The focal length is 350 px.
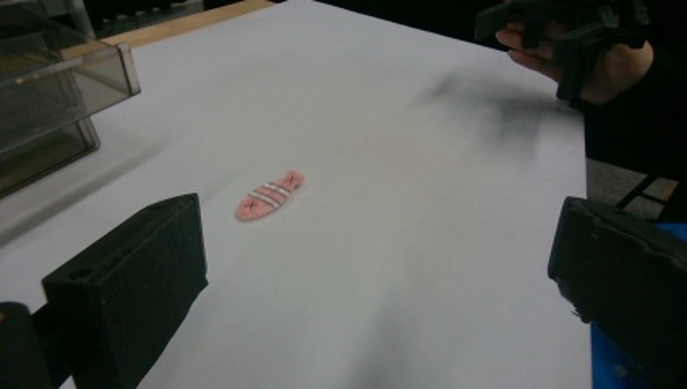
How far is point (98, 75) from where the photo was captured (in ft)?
0.60

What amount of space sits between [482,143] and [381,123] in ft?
0.33

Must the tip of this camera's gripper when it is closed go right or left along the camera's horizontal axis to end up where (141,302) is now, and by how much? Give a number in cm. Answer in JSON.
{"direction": "left", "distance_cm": 4.8}

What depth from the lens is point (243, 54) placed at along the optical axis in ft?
1.44

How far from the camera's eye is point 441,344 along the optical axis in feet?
0.63

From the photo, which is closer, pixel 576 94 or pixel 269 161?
pixel 269 161

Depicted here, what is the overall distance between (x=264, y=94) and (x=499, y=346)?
0.31 metres

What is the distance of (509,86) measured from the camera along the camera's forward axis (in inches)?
18.05

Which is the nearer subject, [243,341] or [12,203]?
[243,341]

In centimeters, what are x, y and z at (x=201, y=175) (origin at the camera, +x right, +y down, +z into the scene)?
(-10.8, -1.4, 26.6)

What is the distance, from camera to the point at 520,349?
19.4 centimetres

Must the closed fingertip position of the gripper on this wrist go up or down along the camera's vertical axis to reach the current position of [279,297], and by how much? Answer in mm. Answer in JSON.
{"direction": "down", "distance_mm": 51}

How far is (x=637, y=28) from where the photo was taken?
0.30 m

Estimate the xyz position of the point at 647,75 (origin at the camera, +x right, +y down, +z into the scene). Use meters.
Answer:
(0.321, -0.126, 0.369)

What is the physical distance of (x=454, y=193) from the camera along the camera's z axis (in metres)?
0.28

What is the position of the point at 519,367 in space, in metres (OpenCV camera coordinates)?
(0.094, 0.092, 0.187)

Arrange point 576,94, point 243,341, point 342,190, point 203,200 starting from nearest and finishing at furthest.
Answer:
1. point 243,341
2. point 203,200
3. point 342,190
4. point 576,94

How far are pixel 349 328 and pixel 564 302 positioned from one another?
0.14m

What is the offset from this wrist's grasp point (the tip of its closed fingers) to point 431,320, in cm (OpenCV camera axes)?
(4.1, 6.4, 8.7)

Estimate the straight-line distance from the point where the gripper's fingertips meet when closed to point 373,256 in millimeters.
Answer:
120

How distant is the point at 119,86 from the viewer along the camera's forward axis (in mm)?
199

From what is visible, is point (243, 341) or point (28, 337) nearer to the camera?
point (28, 337)

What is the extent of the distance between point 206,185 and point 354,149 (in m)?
0.13

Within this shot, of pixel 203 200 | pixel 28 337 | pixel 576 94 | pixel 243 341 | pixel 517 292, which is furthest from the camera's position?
pixel 576 94

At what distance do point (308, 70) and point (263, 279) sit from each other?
29.8cm

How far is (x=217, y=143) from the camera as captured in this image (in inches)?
11.74

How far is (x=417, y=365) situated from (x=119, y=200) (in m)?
0.22
